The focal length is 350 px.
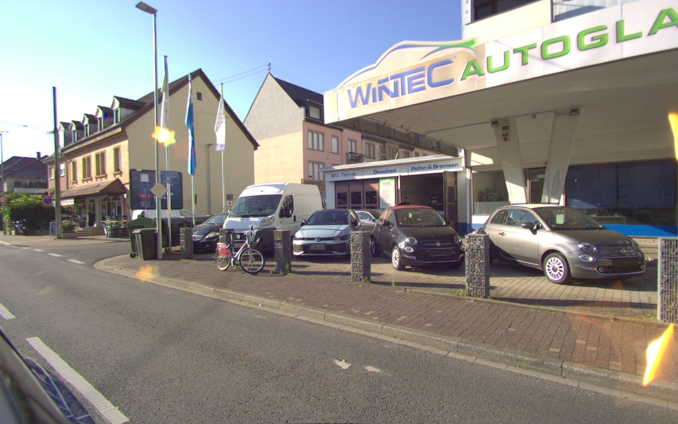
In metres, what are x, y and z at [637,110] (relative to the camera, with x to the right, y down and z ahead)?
(8.49, -2.72, 9.86)

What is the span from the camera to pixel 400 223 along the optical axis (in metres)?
8.70

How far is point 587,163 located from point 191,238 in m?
15.1

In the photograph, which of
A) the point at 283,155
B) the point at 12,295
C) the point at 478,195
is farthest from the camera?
the point at 283,155

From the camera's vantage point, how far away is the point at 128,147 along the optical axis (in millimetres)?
25034

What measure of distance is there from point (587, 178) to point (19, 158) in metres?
80.0

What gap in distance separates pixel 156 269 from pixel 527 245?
30.9ft

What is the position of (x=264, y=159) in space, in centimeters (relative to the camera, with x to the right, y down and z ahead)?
(-845, -608, 4294)

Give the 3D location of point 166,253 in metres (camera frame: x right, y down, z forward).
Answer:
(-6.75, 1.65, 14.23)

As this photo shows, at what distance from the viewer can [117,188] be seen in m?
25.4

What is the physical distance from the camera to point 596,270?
6.09 meters

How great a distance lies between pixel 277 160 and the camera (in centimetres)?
4143

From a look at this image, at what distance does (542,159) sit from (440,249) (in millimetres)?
9688

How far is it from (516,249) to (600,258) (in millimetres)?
1668

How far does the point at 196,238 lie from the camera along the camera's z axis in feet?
42.9

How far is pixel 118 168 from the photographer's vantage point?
26554mm

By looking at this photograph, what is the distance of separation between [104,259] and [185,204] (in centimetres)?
1458

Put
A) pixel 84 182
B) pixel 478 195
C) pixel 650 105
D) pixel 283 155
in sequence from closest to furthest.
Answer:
1. pixel 650 105
2. pixel 478 195
3. pixel 84 182
4. pixel 283 155

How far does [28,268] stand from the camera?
11.3 metres

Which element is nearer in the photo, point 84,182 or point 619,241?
point 619,241

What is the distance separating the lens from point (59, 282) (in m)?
8.65

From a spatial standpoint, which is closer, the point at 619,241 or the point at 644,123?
the point at 619,241

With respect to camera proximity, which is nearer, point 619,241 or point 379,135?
point 619,241
